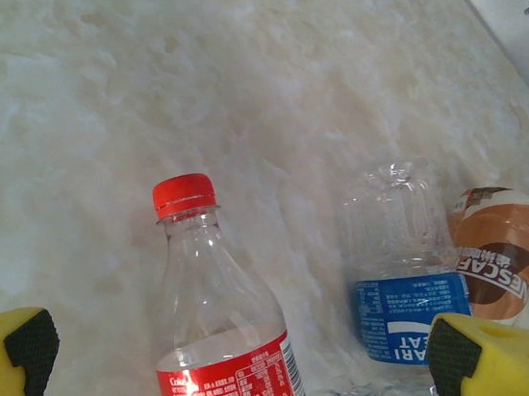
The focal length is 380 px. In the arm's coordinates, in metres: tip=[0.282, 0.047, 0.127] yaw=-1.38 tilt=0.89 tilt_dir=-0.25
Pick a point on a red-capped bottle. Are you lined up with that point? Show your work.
Red-capped bottle: at (226, 363)
Where the gripper would land, going straight down: (134, 323)
Offset right in the picture: about 0.026 m
Offset up in the picture: about -0.015 m
Picture right, in the arm's axes = (cos(yaw), sin(yaw)) = (cos(-1.38), sin(-1.38)) = (0.190, -0.982)
Picture up, in the arm's axes = (-sin(yaw), cos(yaw)) = (0.982, 0.190)
Move = offset right * picture right + offset up * picture up = 0.026 * (0.190, -0.982) + (-0.015) * (0.982, 0.190) = (-0.010, -0.028) m
New position = tip + move = (0.282, 0.047) + (-0.010, -0.028) = (0.272, 0.019) m
Distance to move = sqrt((-0.010)^2 + (-0.028)^2) = 0.030 m
Lined up (within 0.02 m)? 0.030 >= 0.02, so no
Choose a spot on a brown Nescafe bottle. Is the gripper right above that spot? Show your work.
Brown Nescafe bottle: at (497, 222)
Where the gripper would land, going straight down: (134, 323)
Offset right in the picture: about 0.231 m
Offset up in the picture: about 0.066 m
Picture right, in the arm's axes = (cos(yaw), sin(yaw)) = (cos(-1.38), sin(-1.38)) = (0.190, -0.982)
Picture up, in the arm's axes = (-sin(yaw), cos(yaw)) = (0.982, 0.190)
Move = offset right * picture right + offset up * picture up = 0.231 * (0.190, -0.982) + 0.066 * (0.982, 0.190) = (0.109, -0.214) m
New position = tip + move = (0.282, 0.047) + (0.109, -0.214) = (0.391, -0.167) m
Distance to move = sqrt(0.109^2 + (-0.214)^2) = 0.240 m
Lined up (within 0.02 m)? 0.240 >= 0.02, so no
